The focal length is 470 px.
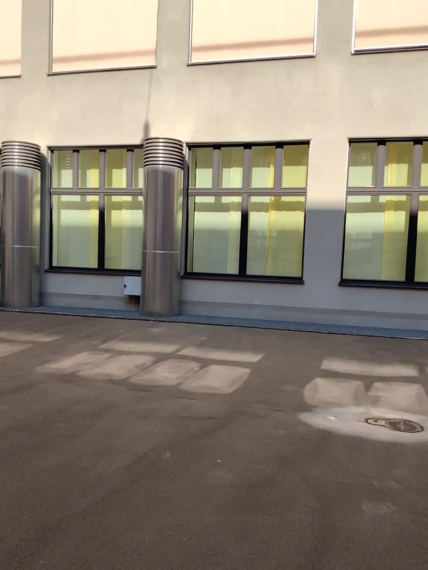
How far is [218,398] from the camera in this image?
479cm

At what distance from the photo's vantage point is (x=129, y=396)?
4.68 m

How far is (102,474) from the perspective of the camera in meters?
3.06

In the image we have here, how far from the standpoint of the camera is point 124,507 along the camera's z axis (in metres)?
2.67

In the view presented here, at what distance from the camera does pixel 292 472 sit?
10.6 feet

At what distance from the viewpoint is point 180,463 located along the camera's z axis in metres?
3.30

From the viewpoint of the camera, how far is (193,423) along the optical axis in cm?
410

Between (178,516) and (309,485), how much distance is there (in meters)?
0.92

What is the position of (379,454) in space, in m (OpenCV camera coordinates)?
(1.25, 1.31, 3.61)

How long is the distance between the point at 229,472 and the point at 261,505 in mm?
457

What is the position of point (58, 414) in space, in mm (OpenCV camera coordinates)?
(-1356, 1132, 4090)

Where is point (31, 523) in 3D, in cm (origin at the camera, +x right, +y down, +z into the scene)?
(-95, 125, 246)

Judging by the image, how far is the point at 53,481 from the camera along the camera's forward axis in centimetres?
294

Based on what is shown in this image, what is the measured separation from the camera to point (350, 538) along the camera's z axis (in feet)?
8.06
